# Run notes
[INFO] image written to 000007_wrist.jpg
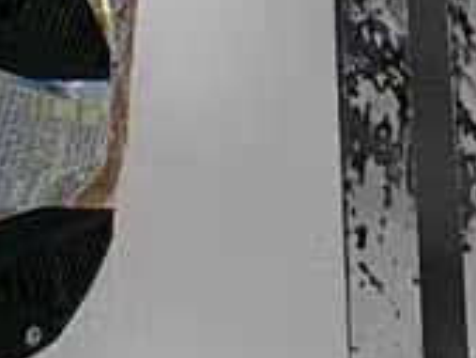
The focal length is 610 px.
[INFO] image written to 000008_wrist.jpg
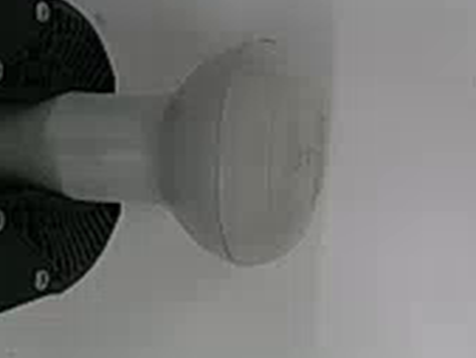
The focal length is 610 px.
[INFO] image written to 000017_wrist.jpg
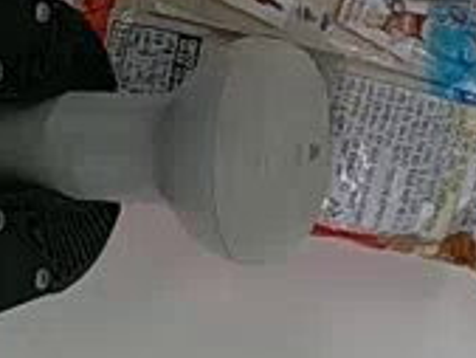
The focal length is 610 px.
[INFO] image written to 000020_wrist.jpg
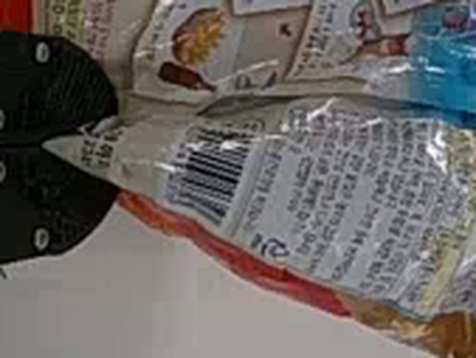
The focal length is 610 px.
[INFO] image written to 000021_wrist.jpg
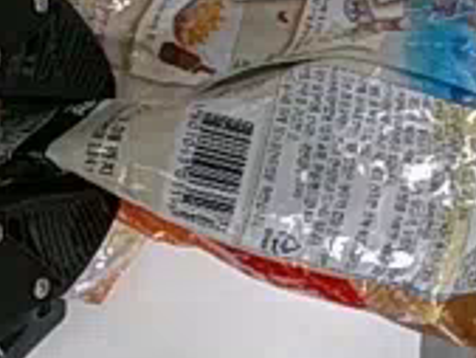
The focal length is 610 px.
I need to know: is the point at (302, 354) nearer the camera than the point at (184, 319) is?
No.
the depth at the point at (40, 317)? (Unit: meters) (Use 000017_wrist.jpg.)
The depth is 0.25 m.
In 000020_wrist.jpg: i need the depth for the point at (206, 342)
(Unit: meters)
0.28 m, roughly.
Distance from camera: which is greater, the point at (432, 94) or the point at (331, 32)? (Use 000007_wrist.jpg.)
The point at (432, 94), by depth.
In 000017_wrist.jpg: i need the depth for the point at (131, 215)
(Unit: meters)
0.26 m or so.
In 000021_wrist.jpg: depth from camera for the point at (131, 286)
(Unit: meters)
About 0.48 m from the camera.
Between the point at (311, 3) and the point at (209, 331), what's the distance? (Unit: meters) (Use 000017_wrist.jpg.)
Roughly 0.14 m.
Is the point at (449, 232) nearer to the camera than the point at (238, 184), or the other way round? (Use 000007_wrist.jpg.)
That's the point at (238, 184).
